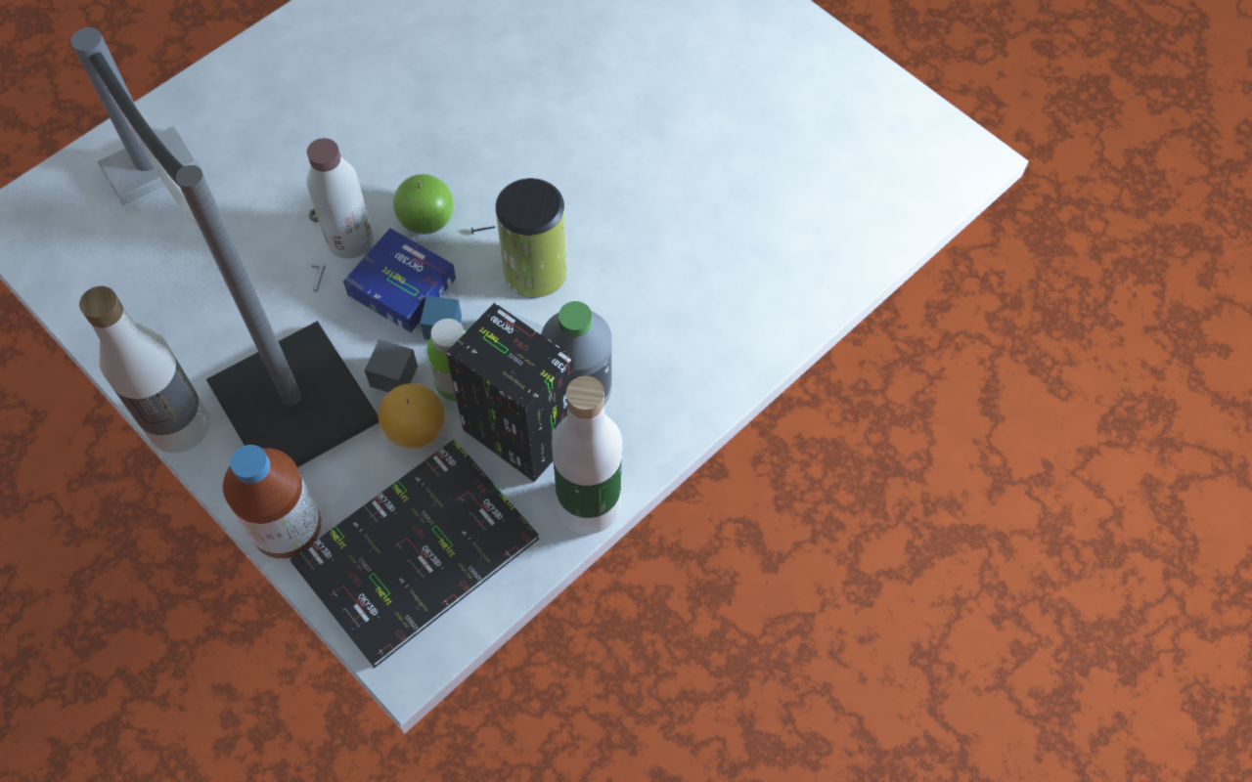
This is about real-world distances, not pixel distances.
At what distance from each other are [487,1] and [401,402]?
0.56 metres

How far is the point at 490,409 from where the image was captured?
1194 millimetres

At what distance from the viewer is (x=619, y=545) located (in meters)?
2.02

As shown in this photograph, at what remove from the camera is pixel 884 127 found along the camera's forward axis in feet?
4.83

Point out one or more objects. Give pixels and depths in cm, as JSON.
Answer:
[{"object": "box", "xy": [399, 279], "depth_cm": 134.1}]

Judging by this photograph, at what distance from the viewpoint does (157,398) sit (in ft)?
3.90

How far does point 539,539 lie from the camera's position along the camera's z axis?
1247 mm

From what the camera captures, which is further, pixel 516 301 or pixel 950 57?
pixel 950 57

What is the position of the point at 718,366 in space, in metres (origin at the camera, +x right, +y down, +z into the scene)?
(0.092, -0.025, 1.333)

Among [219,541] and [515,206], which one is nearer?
[515,206]

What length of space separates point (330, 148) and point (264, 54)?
0.31 m

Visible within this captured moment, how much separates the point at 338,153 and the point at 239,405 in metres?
0.26

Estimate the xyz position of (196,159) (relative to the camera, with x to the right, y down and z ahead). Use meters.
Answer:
(-0.458, -0.246, 1.424)

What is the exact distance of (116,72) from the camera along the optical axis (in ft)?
4.25

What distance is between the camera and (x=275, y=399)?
1293 mm

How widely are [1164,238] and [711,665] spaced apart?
1.09 m

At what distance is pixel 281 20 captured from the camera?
1.53 metres

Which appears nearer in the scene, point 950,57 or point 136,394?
point 136,394
